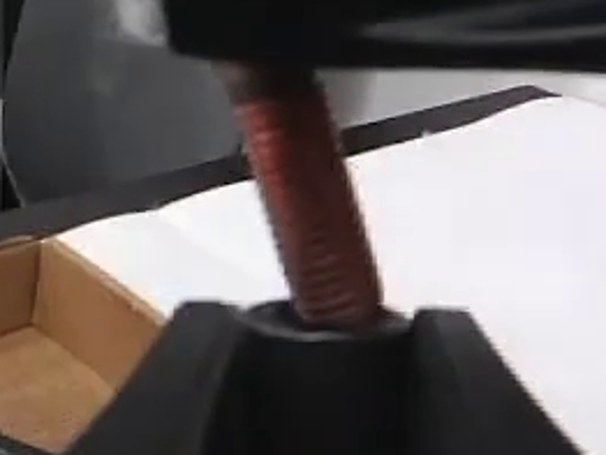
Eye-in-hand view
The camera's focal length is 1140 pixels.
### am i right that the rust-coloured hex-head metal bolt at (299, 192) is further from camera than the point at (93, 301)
no

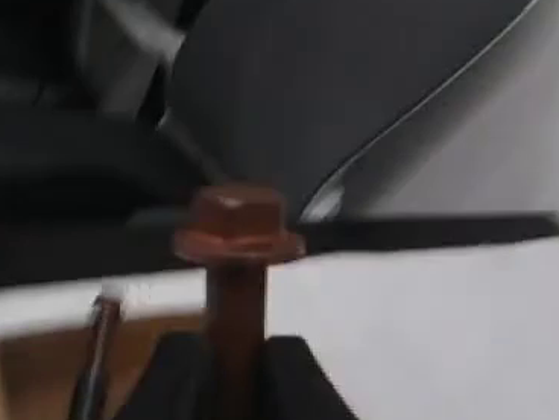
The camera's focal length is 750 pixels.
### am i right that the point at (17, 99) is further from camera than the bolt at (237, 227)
yes

